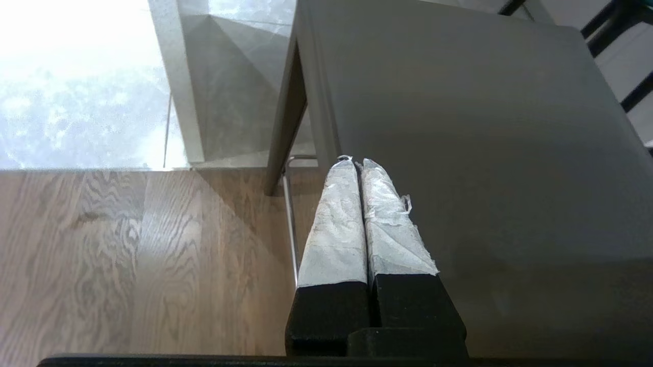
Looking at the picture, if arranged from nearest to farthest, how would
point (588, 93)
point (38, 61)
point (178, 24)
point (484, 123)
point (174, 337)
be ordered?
1. point (484, 123)
2. point (588, 93)
3. point (178, 24)
4. point (174, 337)
5. point (38, 61)

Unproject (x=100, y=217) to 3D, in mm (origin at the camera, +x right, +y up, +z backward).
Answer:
(-522, -65, -761)

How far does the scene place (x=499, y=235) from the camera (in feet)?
0.875

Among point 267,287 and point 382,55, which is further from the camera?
point 267,287

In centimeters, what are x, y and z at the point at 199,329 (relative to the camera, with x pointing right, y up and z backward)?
(-27.6, -30.1, -71.3)

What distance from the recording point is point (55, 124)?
831mm

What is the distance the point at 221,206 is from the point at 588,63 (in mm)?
763

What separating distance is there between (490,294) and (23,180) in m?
0.972

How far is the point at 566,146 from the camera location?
0.345 meters

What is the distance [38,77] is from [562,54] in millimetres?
1173

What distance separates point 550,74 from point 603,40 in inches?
21.20

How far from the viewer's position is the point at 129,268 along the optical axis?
2.391ft

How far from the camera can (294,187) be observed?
900 mm

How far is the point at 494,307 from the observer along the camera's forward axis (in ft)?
0.814

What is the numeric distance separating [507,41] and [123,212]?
0.832 meters

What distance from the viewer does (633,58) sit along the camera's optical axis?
1.186 m

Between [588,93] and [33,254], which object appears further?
[33,254]

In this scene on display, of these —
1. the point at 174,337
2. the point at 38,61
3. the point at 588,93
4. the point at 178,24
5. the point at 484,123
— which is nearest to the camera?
the point at 484,123

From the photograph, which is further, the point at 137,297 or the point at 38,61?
the point at 38,61

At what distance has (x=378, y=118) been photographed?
0.985 ft

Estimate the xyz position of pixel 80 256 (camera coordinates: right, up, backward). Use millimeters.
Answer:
(-537, -146, -718)

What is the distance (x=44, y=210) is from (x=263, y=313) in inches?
21.52

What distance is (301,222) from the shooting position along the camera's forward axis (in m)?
0.867
